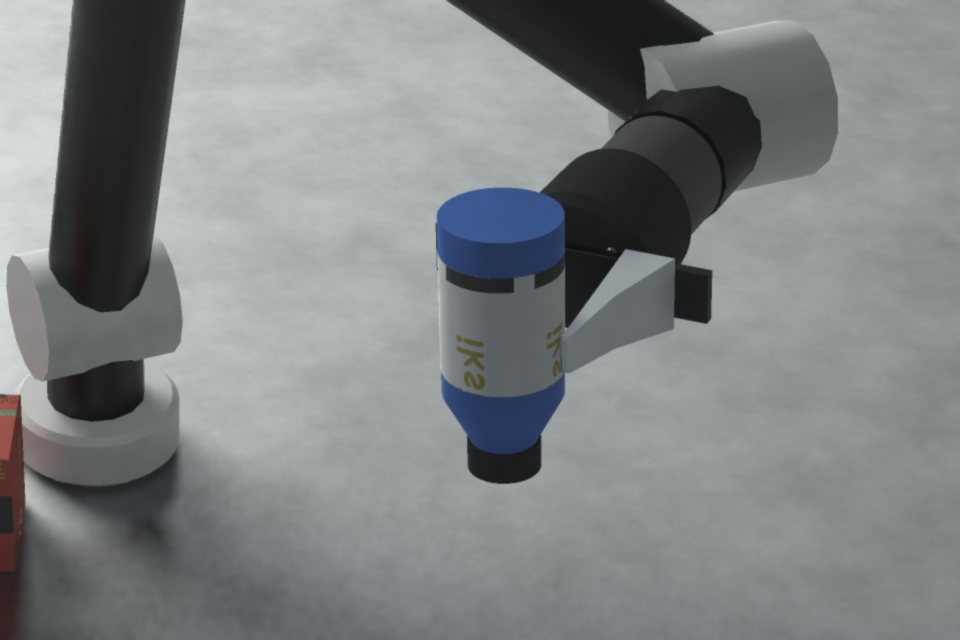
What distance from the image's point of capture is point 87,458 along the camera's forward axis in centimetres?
157.3

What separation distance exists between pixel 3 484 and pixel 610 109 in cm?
43.4

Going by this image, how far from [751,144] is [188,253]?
669 mm

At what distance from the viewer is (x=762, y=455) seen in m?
1.653

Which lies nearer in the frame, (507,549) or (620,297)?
(620,297)

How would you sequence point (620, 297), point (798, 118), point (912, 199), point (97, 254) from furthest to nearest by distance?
1. point (912, 199)
2. point (97, 254)
3. point (798, 118)
4. point (620, 297)

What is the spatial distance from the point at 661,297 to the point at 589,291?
0.036 m

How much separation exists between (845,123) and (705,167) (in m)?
0.854

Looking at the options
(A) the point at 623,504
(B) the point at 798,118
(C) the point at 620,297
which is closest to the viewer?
(C) the point at 620,297

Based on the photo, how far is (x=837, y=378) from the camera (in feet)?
5.669

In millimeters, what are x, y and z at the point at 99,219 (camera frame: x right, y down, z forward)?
(-208, -55, 1481)

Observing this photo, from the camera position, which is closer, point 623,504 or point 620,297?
point 620,297

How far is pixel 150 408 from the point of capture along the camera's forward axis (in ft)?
5.243

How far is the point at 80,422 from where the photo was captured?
5.192ft

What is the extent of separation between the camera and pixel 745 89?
122.9 cm

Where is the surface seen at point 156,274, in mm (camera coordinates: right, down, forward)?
(-185, -26, 1552)

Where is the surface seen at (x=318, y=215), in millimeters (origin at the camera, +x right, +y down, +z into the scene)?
(-111, -72, 1861)

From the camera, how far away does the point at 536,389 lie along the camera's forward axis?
1056 mm

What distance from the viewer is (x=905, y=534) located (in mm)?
1594

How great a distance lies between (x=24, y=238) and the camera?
1.815 m

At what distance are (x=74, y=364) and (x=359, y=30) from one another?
620 millimetres

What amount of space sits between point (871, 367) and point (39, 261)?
544mm

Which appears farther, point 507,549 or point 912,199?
point 912,199
